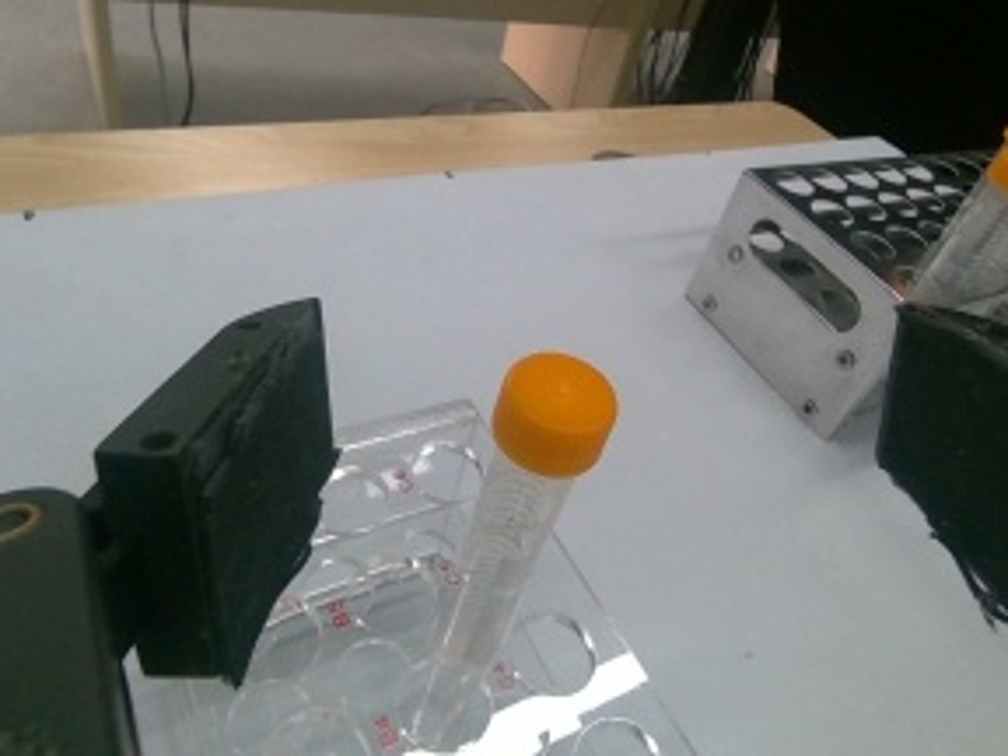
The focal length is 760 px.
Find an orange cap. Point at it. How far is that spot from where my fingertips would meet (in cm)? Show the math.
Where the fingertips would meet: pixel (595, 349), depth ≈ 11.2 cm
Orange cap: pixel (558, 397), depth ≈ 13.1 cm
Forward = object depth − fingertip depth = 13.1 − 11.2 = 1.9 cm
Right of the fingertips ≈ -0.5 cm
Down from the fingertips ≈ 0.9 cm
Straight-line distance = √(forward² + right² + down²) = √(1.9² + (-0.5)² + 0.9²) = 2.2 cm
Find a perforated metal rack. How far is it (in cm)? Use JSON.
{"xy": [831, 229], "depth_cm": 31.1}
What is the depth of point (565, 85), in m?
2.112
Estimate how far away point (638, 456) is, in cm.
29.3
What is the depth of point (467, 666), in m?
0.145
